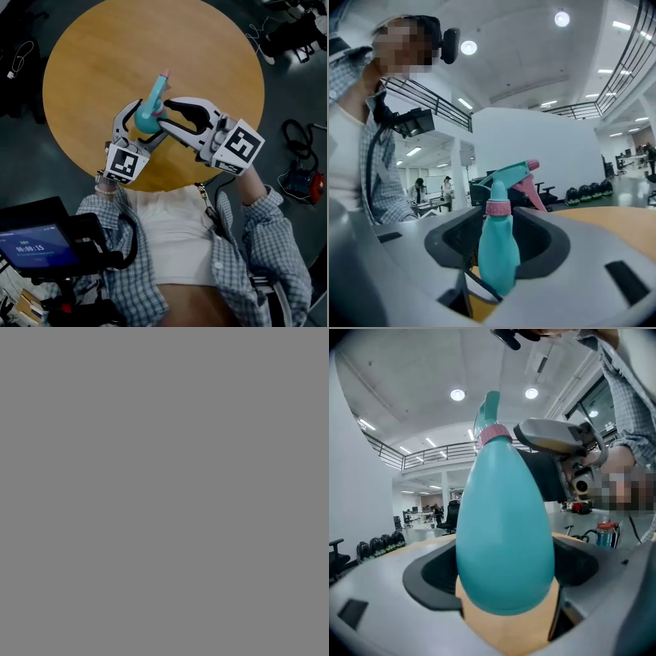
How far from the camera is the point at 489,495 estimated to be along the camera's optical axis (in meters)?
0.061

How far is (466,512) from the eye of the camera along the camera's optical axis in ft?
0.213

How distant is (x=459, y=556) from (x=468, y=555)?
0.012m

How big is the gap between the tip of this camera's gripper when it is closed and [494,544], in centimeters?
6.1

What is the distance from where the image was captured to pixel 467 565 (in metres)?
0.058

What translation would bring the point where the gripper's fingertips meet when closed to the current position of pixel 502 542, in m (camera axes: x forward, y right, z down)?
(-0.055, -0.014, -0.024)

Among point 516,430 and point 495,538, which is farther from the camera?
point 516,430

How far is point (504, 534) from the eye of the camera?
55 millimetres

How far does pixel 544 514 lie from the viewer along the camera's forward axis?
59mm

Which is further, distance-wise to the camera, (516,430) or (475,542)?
(516,430)

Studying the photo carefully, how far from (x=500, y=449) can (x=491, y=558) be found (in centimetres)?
8.2

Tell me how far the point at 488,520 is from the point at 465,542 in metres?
0.024

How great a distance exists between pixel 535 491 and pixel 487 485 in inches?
1.29

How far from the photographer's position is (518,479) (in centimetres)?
6.3

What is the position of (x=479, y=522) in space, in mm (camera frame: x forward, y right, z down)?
(60, -8, 19)

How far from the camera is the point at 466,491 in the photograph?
71mm

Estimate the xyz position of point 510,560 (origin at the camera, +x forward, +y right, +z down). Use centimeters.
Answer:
(5.0, 1.0, 4.1)

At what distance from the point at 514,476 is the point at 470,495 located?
3.2cm

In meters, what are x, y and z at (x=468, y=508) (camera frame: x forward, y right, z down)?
(0.065, -0.016, 0.011)

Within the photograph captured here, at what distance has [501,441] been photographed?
0.282 feet

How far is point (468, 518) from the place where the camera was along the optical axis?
0.207 ft

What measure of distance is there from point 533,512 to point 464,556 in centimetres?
5.6
